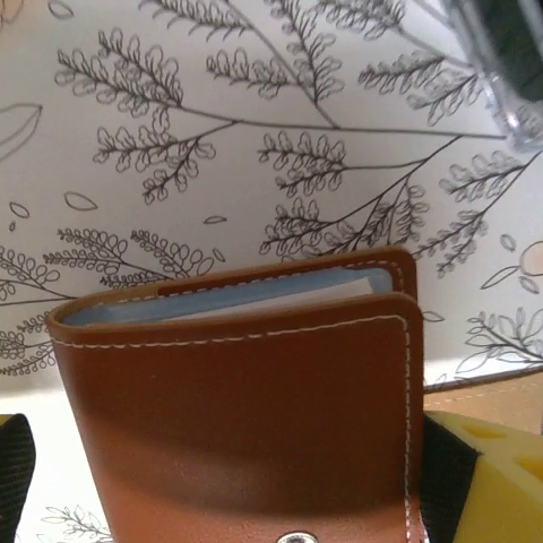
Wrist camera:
Prompt: In your own frame, how far and which ways do you need to move to touch the flower-printed table covering at pixel x=44, y=153? (in cm) Round it.
Response: Left: 4 cm, up: 5 cm and forward: 2 cm.

Prompt: How far are the gripper fingertips from the wallet at pixel x=246, y=402? (in cm) Round it.
Response: Approx. 2 cm.

